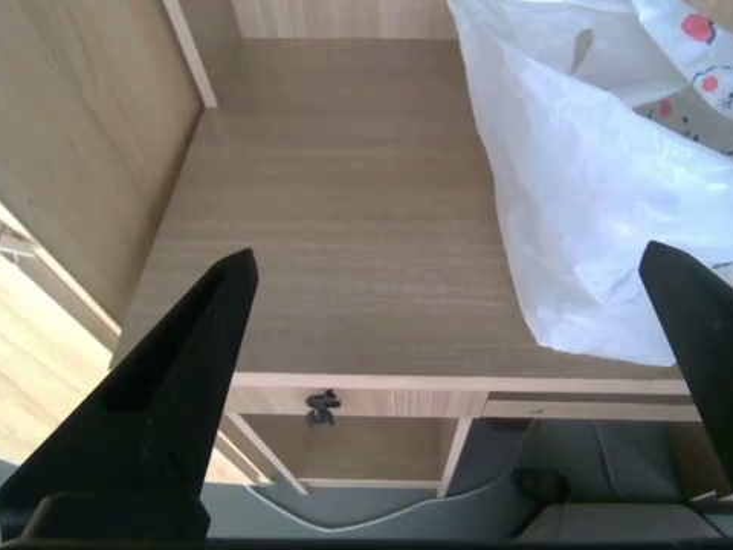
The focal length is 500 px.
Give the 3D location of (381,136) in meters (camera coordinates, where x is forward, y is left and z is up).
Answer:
(0.559, -0.016, 0.150)

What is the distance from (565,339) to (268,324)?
0.785 feet

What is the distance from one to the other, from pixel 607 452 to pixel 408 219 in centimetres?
81.0

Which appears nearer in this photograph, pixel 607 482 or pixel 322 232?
pixel 322 232

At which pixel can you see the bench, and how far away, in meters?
(355, 214), 0.496 meters

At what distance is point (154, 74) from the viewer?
0.509 metres

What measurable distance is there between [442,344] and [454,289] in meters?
0.055

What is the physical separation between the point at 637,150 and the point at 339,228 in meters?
0.276

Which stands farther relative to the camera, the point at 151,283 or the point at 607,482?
the point at 607,482

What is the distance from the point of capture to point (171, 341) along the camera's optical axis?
0.097 meters

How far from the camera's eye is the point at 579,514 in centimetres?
94.9

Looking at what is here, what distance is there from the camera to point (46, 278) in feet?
1.314

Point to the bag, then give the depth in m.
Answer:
[629, 199], 0.289 m

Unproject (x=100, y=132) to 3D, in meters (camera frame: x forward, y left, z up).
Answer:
(0.438, 0.222, 0.119)

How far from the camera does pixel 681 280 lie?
0.107m

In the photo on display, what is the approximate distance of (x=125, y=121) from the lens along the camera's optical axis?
0.469 m

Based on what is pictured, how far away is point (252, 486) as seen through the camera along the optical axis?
101.8 cm

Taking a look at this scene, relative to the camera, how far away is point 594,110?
28.0 centimetres

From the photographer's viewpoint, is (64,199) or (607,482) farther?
(607,482)
